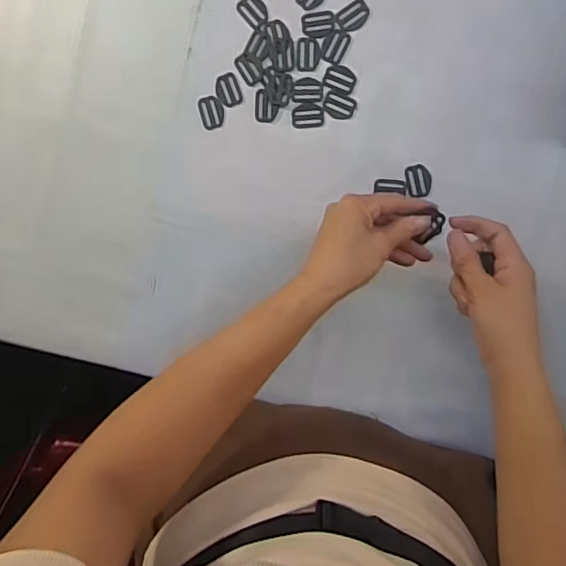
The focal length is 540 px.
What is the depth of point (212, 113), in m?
0.55
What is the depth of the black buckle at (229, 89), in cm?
55.3
